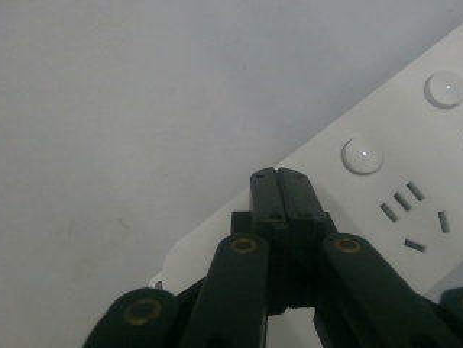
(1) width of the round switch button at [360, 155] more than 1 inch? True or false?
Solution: False.
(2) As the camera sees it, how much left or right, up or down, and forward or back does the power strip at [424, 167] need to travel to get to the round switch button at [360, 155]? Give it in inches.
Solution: Left: 1 inch / up: 0 inches / forward: 0 inches.
